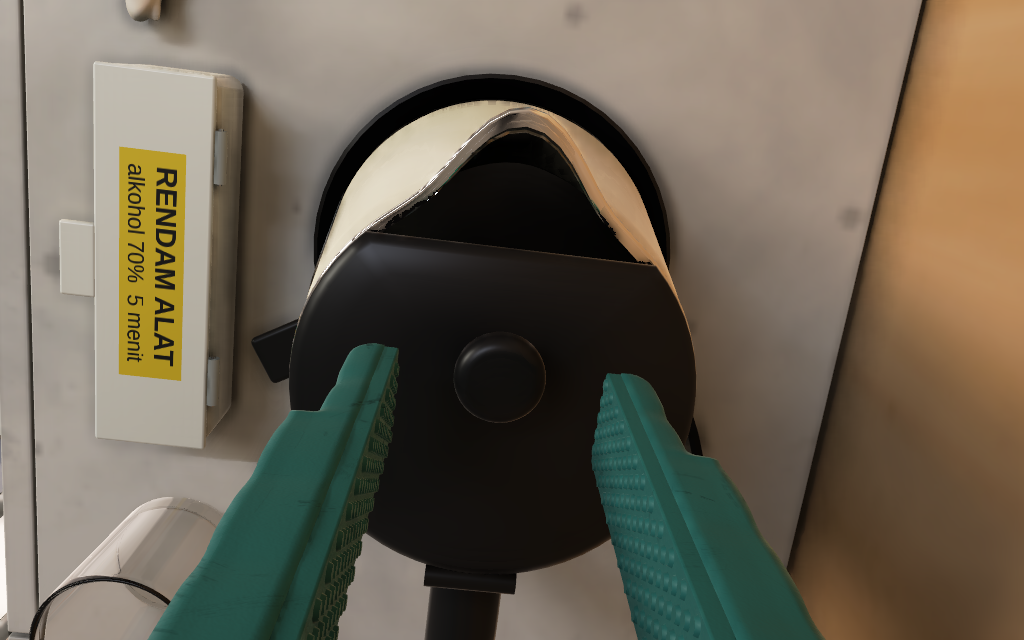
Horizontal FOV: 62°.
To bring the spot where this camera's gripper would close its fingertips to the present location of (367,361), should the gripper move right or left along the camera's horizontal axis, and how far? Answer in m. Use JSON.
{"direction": "left", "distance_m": 0.028}

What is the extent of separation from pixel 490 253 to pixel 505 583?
0.103m

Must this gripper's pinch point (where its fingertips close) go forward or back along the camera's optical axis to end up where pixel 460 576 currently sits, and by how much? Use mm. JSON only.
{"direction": "forward", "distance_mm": 54}

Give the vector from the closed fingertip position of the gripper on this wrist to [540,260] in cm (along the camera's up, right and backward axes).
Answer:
(3.7, 1.1, -2.8)

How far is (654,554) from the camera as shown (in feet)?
0.452

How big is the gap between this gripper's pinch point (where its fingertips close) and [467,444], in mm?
39

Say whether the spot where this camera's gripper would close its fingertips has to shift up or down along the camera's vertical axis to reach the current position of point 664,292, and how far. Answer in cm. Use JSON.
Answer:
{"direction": "up", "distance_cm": 2.8}

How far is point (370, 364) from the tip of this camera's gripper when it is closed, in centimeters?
3.6

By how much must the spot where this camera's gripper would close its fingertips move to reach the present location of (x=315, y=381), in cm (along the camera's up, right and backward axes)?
(0.3, -5.2, -3.3)

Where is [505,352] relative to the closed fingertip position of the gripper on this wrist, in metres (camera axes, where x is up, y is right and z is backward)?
(0.013, 0.002, -0.009)

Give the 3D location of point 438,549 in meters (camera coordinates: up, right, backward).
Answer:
(-0.069, -0.022, -0.256)

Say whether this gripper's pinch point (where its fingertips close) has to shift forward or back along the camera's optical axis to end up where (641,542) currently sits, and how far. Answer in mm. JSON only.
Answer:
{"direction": "back", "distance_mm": 60}

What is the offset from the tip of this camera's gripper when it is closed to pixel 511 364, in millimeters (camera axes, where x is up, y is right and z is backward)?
(10, 3, -10)

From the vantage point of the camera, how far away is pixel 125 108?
15.09 inches

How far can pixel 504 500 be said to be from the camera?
24.9cm

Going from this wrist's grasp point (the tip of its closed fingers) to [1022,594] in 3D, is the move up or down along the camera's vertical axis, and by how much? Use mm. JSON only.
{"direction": "down", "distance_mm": 78}

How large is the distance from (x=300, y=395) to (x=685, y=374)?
0.110m

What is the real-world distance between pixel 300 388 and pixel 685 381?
110mm

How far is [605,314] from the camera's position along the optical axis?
0.235 m

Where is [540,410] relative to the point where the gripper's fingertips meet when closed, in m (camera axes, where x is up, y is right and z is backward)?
(-0.005, 0.012, -0.033)
